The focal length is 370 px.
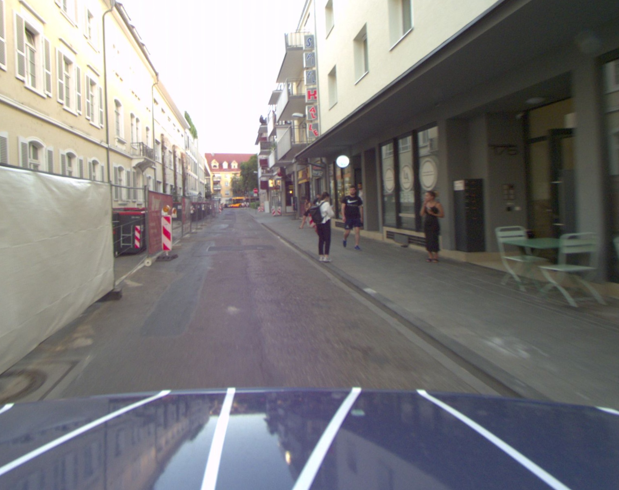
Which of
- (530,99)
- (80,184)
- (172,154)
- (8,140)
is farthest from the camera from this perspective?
(172,154)

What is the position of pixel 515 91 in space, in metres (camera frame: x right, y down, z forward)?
(3.26, -2.56, 6.69)

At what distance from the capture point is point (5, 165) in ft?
30.3

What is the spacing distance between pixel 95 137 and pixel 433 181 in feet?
51.0

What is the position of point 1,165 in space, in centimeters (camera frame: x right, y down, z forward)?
(-900, -226, 905)

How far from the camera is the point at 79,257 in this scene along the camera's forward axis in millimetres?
4253

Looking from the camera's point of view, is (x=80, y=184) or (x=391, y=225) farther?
(x=80, y=184)

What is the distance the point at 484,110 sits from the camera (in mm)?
7468

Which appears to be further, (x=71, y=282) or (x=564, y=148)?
(x=564, y=148)

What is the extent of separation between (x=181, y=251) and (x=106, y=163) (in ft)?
30.4

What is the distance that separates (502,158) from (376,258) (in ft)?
11.9

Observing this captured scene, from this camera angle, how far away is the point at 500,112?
25.0ft

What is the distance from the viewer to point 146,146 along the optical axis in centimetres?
2353

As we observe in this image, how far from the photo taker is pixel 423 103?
812cm

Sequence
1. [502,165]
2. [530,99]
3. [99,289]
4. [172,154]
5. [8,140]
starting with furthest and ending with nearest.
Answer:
[172,154] > [8,140] > [502,165] > [530,99] > [99,289]

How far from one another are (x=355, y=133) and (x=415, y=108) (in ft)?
9.92

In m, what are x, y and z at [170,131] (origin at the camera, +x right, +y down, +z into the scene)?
(-16.39, -13.12, 39.85)

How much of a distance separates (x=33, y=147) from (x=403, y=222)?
42.3 feet

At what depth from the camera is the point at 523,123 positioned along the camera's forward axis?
836cm

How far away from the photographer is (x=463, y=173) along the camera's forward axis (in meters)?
8.88

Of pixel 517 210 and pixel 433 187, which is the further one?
pixel 433 187

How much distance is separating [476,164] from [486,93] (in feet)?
5.87

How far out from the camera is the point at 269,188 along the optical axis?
47922 mm
